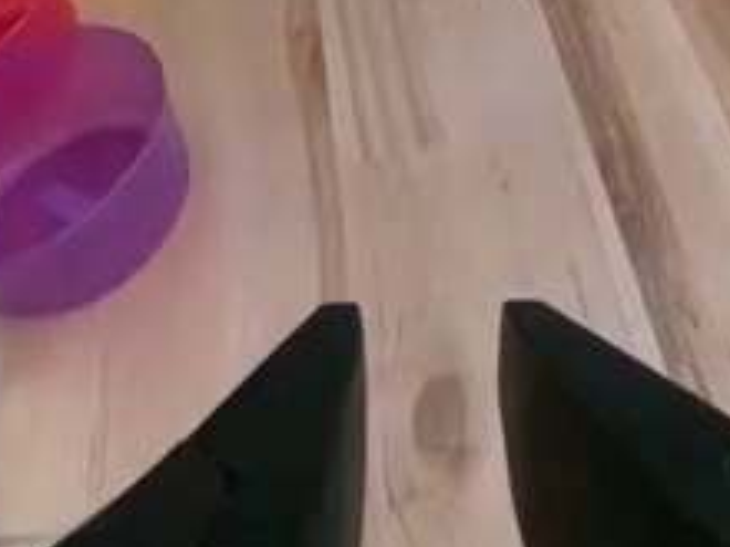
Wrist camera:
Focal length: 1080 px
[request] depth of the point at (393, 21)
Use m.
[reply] 0.437 m
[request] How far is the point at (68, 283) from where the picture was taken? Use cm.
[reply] 38.3 cm
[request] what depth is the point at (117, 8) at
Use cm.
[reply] 50.8 cm
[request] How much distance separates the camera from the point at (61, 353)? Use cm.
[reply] 38.9 cm
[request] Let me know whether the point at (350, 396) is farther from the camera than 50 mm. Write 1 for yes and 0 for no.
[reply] 1
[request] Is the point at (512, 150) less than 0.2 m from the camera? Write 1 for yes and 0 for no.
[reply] 0
